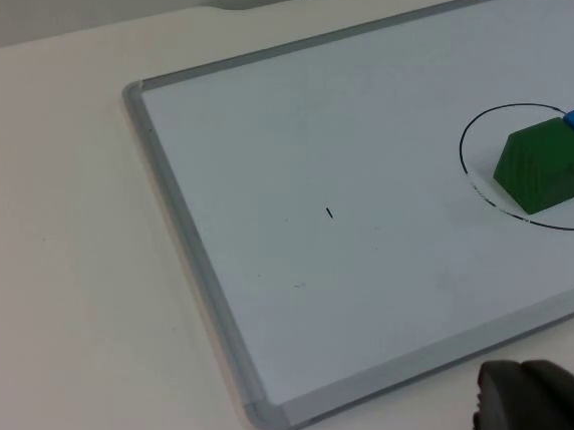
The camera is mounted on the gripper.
What margin of depth does the spot at (32, 114) have over the spot at (270, 312)?
Answer: Just about 6.0 inches.
What margin of depth does the spot at (298, 74) have over the spot at (565, 276)?
Answer: Just about 6.7 inches.
What margin of depth does the spot at (122, 91) have over the spot at (51, 280)?
Answer: Just about 6.0 inches.
Estimate how far the spot at (51, 280) lies from the spot at (32, 114) in the physical scene.
Answer: My estimate is 8.1 inches.
From the camera, how far is the spot at (510, 20)?
Answer: 27.3 inches from the camera.
